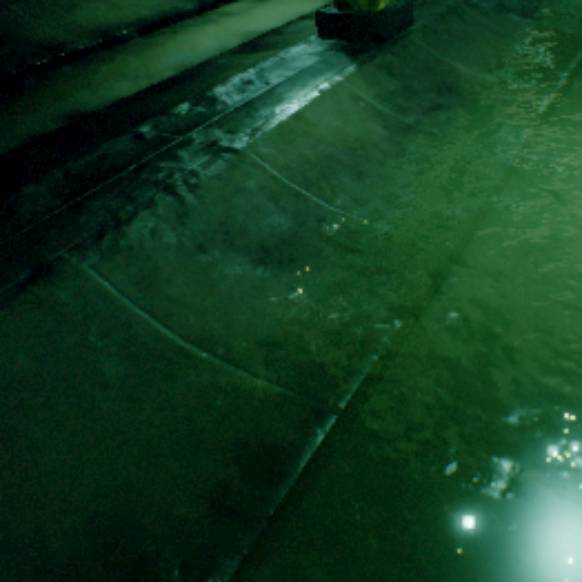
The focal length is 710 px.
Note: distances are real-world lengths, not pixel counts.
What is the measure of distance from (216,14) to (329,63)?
4.34 meters

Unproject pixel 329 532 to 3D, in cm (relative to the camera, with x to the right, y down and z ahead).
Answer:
(14, 75, 254)

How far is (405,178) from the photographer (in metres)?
4.19

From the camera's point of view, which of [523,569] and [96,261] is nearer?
[523,569]

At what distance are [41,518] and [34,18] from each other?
709 centimetres

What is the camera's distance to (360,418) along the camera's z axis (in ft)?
9.58

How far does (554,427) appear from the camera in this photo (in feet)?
9.13

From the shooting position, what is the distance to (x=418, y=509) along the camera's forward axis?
257 cm

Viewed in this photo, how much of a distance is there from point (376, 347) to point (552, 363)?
744 mm

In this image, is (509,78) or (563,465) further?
(509,78)

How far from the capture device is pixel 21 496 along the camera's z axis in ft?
8.23

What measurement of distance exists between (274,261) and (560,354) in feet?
4.48

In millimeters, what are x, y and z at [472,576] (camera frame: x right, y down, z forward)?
(559, 832, 2363)

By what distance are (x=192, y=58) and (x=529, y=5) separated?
372cm

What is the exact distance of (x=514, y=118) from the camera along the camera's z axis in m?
4.89

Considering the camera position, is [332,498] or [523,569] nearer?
[523,569]

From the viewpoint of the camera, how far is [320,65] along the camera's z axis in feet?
16.9

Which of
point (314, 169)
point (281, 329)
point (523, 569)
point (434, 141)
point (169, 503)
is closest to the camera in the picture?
point (523, 569)

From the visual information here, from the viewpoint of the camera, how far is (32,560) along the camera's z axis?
2360 mm

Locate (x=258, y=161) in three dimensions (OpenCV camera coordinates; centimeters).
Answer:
(-18, -75, 398)

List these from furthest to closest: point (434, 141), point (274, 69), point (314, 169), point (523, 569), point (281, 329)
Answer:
point (274, 69), point (434, 141), point (314, 169), point (281, 329), point (523, 569)

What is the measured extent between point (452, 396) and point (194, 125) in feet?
7.69

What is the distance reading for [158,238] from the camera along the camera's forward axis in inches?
133
